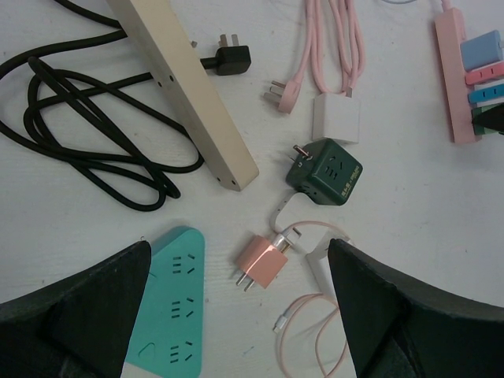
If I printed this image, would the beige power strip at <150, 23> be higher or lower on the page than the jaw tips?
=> higher
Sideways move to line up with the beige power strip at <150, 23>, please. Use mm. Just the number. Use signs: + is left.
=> +73
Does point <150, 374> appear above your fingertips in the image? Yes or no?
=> no
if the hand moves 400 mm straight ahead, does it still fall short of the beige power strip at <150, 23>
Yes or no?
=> no
